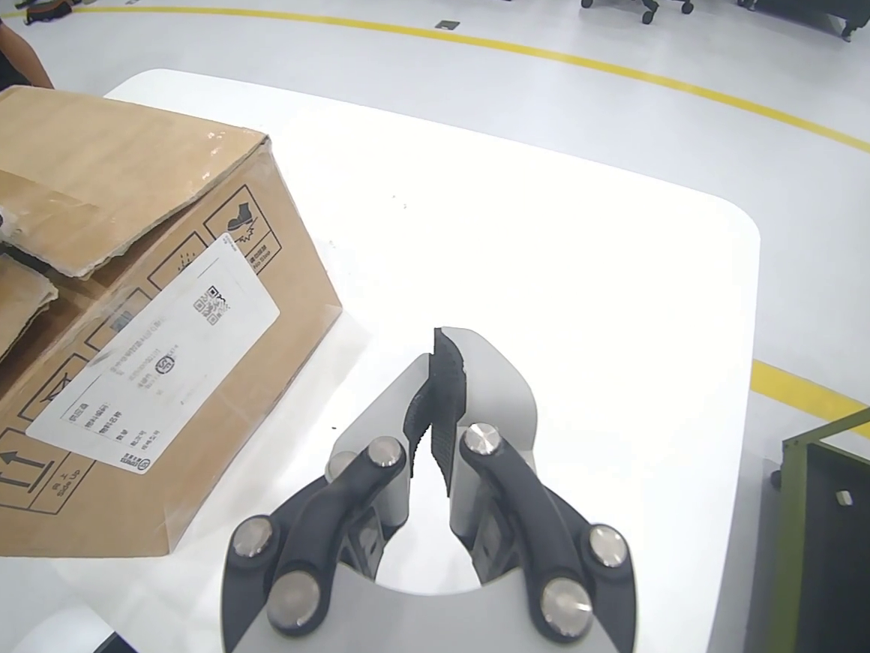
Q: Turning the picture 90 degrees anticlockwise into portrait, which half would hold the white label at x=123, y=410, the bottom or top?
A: bottom
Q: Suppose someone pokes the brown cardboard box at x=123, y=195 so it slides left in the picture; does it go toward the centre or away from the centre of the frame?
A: away from the centre
